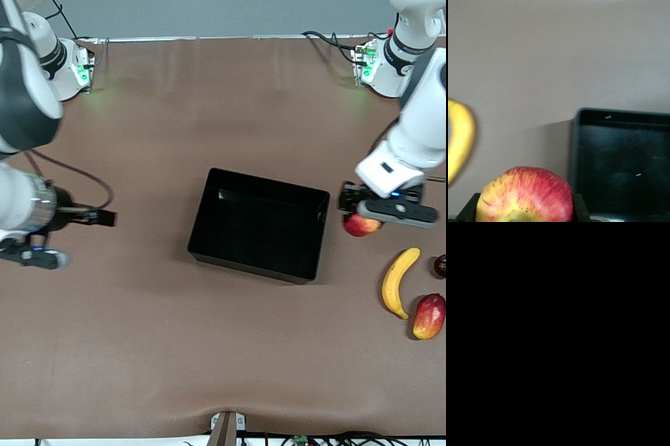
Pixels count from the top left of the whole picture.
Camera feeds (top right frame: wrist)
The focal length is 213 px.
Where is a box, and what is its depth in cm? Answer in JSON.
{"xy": [642, 167], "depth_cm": 43.9}
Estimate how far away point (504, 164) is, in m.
0.43
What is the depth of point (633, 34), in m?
0.45
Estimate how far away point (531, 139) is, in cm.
43.5
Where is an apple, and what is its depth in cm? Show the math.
Location: (524, 213)
Edge pixels: (476, 212), (572, 212)
Span in pixels = 572 - 476 = 96 px
Actual span ≈ 5.9 cm
Depth = focal length * actual span / span in pixels = 213 * 5.9 / 96 = 13.1 cm
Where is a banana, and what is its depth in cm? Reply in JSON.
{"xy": [452, 146], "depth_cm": 39.2}
